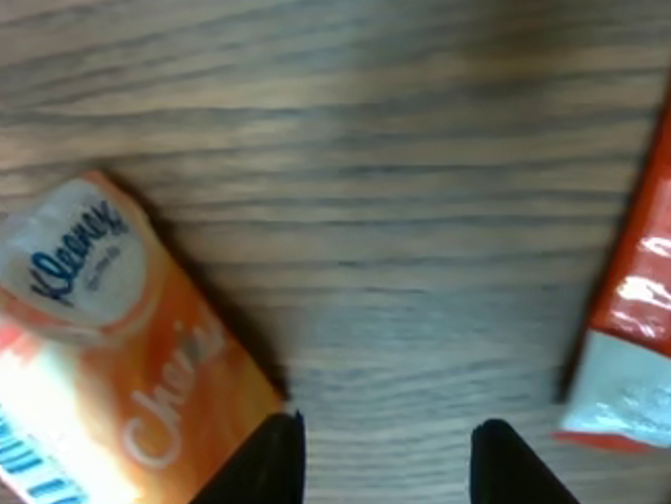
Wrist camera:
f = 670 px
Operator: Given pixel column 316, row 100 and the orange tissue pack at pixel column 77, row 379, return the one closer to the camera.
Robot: The orange tissue pack at pixel column 77, row 379.
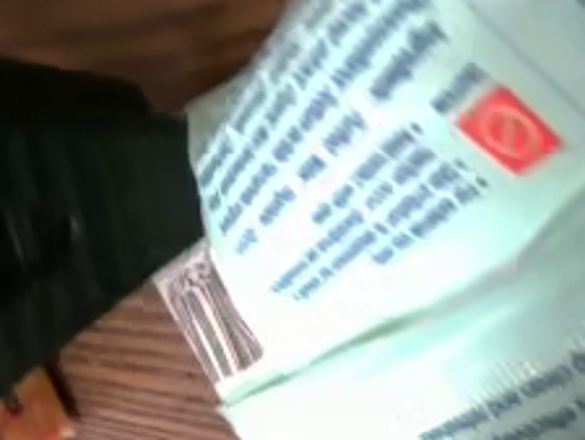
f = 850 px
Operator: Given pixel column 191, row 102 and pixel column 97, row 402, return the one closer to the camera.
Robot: Pixel column 191, row 102.
